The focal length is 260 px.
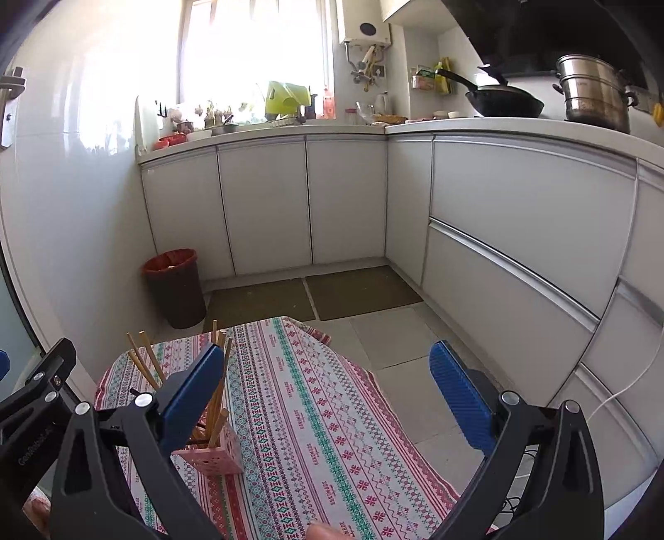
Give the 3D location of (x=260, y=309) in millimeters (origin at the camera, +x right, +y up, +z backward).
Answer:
(-309, -161, -1141)

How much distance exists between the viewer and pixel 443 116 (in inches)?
47.76

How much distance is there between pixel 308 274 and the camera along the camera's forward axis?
4.507 ft

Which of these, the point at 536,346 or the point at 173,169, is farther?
the point at 173,169

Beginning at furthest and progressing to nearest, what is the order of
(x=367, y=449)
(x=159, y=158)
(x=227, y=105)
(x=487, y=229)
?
(x=227, y=105) > (x=159, y=158) > (x=487, y=229) > (x=367, y=449)

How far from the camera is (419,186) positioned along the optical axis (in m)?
0.95

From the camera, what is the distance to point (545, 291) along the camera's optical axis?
1.475ft

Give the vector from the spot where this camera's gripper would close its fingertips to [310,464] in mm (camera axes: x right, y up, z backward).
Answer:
(-28, -249, -179)

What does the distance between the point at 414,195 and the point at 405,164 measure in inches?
6.03

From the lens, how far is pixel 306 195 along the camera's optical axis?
45.89 inches

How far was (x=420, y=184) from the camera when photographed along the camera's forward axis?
0.95 m

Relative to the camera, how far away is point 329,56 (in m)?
1.29

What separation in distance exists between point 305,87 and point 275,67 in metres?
0.41

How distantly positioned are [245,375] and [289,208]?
2.861 feet

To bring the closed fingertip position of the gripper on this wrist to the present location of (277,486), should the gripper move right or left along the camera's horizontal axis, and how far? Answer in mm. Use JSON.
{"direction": "left", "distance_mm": 74}

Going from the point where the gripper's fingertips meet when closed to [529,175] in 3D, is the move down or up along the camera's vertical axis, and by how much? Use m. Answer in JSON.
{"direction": "up", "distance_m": 0.276}

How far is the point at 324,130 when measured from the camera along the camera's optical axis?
40.84 inches

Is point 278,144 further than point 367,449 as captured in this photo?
Yes

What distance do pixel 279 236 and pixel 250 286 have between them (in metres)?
0.32

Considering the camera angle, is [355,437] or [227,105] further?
[227,105]

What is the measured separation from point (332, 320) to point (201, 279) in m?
0.72

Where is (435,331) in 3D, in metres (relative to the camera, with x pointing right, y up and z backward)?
(0.436, -0.229, -0.952)

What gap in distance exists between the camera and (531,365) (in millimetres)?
494

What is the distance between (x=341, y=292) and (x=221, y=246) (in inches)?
24.92

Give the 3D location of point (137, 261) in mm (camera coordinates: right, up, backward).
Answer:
(-828, 55, -885)

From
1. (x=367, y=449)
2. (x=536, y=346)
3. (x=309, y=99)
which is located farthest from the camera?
(x=309, y=99)

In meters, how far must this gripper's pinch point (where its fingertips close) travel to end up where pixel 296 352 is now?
0.44
